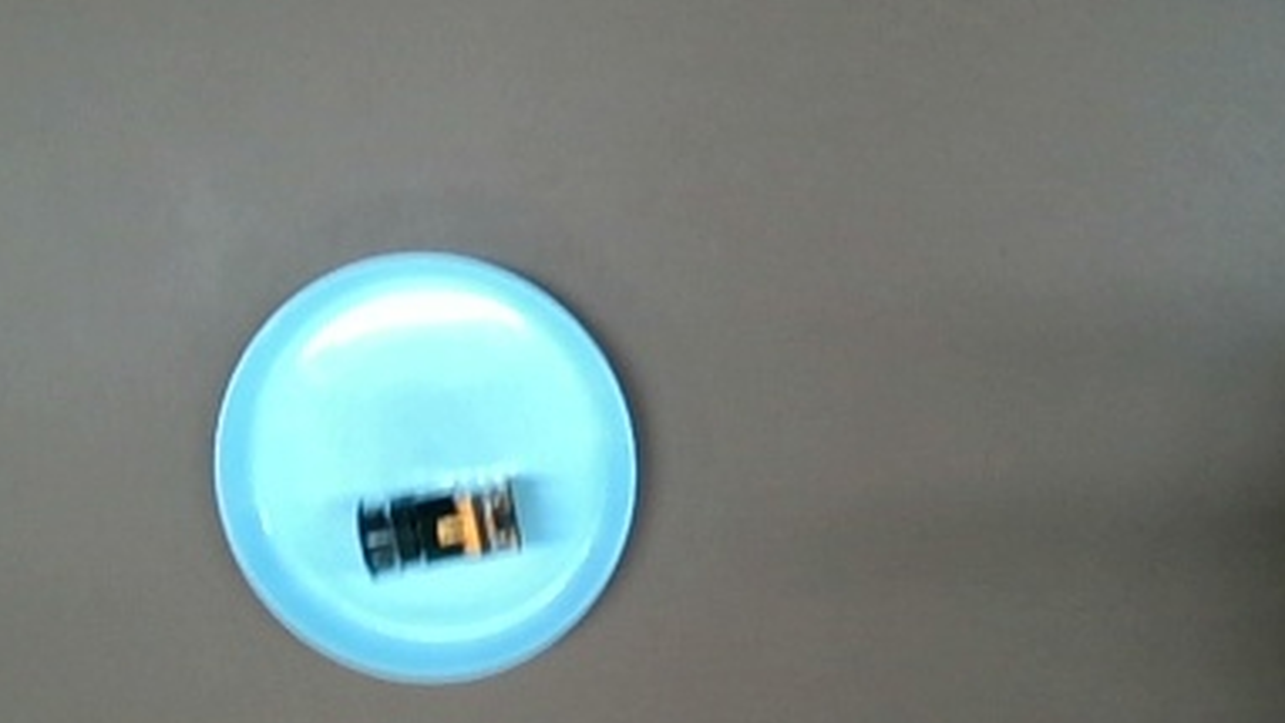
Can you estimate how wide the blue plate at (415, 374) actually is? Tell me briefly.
Something like 0.18 meters.
